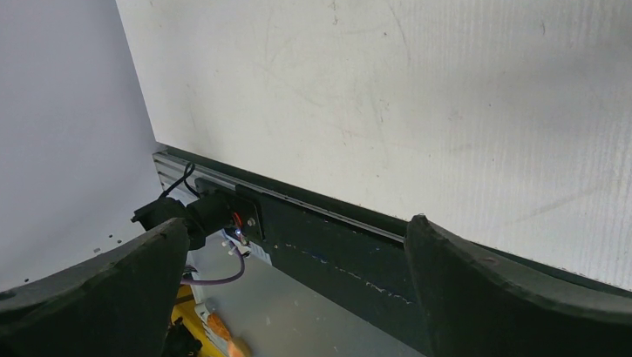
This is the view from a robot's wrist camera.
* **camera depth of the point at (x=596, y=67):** 22.6 centimeters.
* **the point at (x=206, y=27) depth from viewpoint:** 50.6 centimeters.
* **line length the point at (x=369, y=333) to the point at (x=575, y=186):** 32.1 centimeters.
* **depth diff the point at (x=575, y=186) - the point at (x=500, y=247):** -5.4 centimeters.
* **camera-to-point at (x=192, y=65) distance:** 57.0 centimeters.
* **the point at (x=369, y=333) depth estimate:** 48.8 centimeters.
